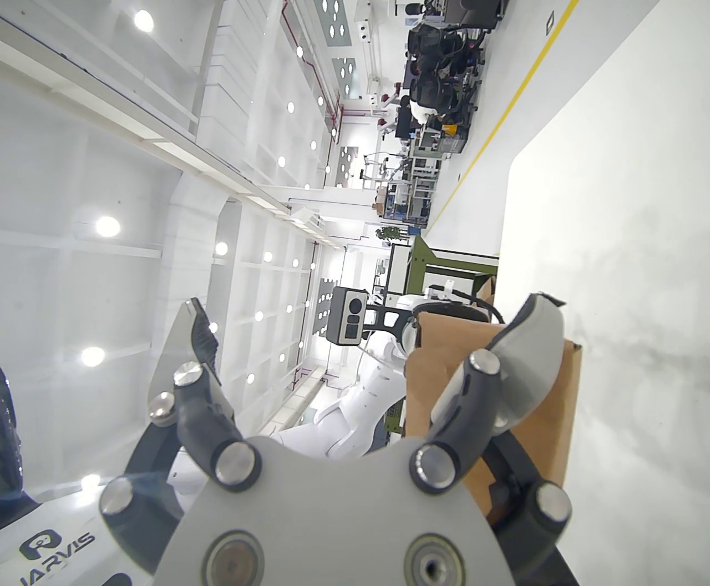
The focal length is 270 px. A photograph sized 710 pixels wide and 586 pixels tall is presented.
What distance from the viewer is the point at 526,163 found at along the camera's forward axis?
484 millimetres

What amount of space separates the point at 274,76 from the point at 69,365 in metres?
5.134

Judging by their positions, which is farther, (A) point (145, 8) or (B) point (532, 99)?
(A) point (145, 8)

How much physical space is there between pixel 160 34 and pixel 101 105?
145.8 cm

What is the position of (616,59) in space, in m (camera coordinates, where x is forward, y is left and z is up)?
(0.268, -0.316, 0.258)

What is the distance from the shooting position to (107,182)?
2.991 m

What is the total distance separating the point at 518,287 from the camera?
0.465 metres

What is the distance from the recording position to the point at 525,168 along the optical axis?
19.25 inches

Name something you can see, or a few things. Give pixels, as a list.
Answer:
- carton (437, 343)

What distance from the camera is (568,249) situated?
343 mm

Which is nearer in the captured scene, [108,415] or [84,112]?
[84,112]

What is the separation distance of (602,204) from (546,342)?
332mm

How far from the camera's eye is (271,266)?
5.150 m

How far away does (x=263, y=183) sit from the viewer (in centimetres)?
453.1

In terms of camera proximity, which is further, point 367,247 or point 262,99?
point 367,247

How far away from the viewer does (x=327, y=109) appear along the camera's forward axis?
17.798ft

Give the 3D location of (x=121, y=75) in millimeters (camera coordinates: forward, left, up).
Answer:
(2598, 2435, 2182)

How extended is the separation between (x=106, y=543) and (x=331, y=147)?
6.116m
